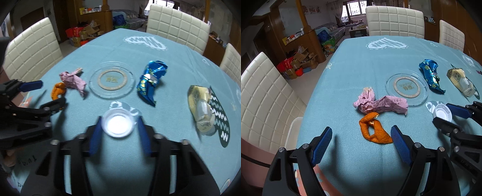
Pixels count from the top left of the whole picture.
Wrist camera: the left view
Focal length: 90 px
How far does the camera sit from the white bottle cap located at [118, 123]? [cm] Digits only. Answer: 12.2
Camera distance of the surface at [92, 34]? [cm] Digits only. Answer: 174.1
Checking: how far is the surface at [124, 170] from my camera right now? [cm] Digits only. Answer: 8.7
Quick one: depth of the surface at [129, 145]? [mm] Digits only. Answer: 107
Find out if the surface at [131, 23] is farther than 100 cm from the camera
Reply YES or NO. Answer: YES
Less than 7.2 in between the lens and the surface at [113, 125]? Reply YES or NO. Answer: YES
